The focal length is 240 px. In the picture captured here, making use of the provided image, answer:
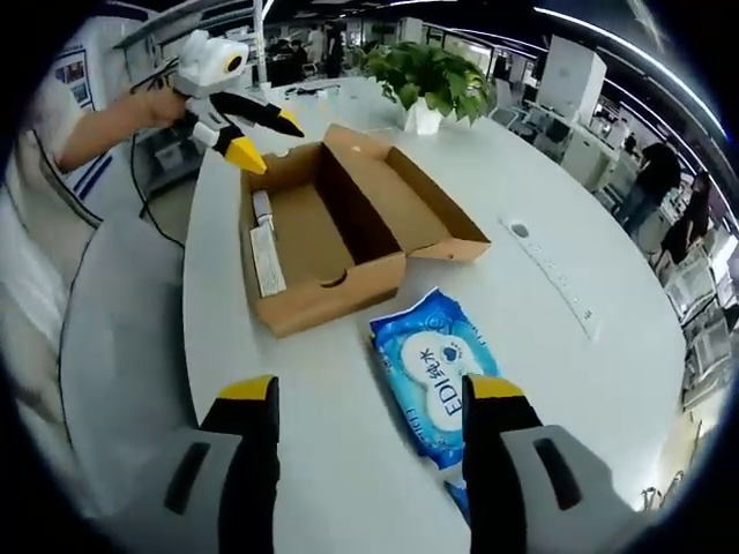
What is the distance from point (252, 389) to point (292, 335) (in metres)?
0.195

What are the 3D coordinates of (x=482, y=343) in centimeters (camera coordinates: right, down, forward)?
(12.3, 7.7, 23.9)

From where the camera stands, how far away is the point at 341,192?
36.1 centimetres

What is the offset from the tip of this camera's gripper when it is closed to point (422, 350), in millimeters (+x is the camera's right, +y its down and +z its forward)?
(42, 24, 110)

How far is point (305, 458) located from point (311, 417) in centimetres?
4.9

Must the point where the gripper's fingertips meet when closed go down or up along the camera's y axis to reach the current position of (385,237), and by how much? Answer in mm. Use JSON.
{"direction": "up", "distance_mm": 95}

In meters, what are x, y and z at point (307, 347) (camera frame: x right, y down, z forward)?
(-0.072, 0.087, 0.267)

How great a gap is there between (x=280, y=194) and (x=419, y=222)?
26.4 cm

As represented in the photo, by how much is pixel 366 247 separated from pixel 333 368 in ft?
0.522

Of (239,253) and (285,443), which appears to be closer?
(285,443)

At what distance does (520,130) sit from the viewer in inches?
84.04

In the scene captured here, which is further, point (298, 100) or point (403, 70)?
point (298, 100)

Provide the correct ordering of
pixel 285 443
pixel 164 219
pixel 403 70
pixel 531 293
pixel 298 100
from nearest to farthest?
pixel 285 443
pixel 531 293
pixel 403 70
pixel 298 100
pixel 164 219

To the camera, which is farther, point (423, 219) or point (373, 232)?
point (423, 219)

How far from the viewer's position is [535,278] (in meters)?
0.340

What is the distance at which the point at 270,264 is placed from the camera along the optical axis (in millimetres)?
254

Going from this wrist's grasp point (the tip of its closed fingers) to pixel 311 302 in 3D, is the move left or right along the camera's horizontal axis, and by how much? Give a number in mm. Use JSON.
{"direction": "left", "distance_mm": 69}

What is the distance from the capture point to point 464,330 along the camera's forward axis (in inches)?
9.82

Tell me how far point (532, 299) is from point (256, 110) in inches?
18.49

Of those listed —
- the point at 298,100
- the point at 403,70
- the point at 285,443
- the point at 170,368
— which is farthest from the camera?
the point at 298,100

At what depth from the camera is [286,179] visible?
0.411 metres

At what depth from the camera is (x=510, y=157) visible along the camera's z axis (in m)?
0.624

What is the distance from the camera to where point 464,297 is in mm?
316

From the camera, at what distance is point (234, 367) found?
0.243 metres

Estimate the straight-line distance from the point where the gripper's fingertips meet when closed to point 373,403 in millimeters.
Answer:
134

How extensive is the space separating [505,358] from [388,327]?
0.534ft

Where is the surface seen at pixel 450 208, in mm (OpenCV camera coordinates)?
(130, -103, 364)
